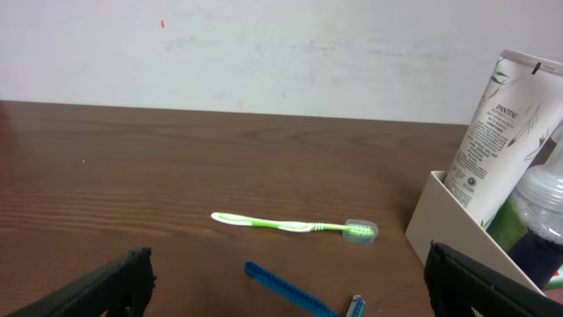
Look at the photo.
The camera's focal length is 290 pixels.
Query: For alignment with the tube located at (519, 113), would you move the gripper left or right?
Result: right
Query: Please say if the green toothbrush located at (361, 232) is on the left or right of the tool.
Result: right
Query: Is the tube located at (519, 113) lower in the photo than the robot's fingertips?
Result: no
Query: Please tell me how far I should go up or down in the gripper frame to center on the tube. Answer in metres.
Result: up: 0.009 m
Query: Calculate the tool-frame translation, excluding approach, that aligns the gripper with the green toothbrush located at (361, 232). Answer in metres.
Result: right: 0.085 m and down: 0.137 m
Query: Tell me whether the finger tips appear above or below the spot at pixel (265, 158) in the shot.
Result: below
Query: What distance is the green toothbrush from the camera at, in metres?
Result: approx. 0.313 m
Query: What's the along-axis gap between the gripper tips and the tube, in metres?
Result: approx. 0.137 m
